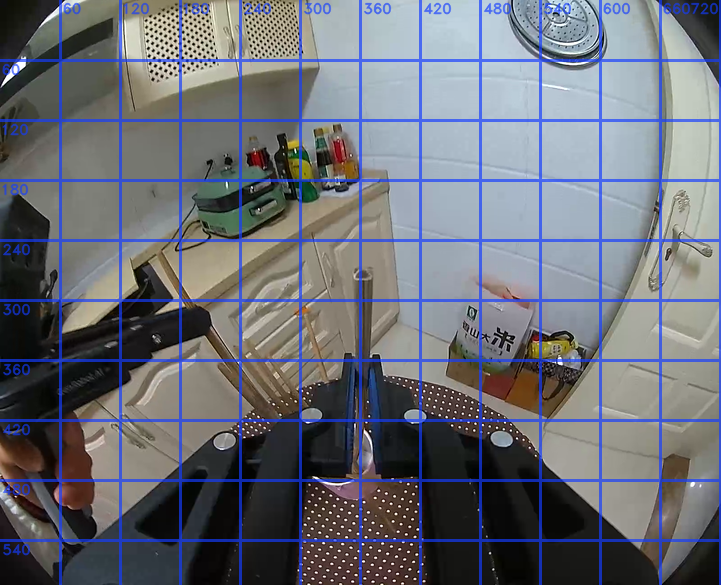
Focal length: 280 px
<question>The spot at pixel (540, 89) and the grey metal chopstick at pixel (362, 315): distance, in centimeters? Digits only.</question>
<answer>83.7</answer>
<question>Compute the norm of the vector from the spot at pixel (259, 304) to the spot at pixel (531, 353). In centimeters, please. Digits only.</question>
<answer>94.5</answer>
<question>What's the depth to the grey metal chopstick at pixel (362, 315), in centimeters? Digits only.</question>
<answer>9.4</answer>
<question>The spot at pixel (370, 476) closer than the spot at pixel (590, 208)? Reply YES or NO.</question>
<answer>YES</answer>
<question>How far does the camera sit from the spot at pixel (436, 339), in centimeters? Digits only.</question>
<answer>137.2</answer>
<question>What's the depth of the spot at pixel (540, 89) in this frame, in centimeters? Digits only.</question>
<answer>47.4</answer>
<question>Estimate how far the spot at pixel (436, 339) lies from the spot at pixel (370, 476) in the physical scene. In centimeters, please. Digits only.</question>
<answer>118.0</answer>
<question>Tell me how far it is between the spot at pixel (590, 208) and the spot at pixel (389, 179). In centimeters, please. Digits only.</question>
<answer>73.9</answer>
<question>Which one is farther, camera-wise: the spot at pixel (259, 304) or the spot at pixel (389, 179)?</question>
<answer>spot at pixel (389, 179)</answer>
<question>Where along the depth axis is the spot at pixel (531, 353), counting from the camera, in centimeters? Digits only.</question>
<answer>86.4</answer>
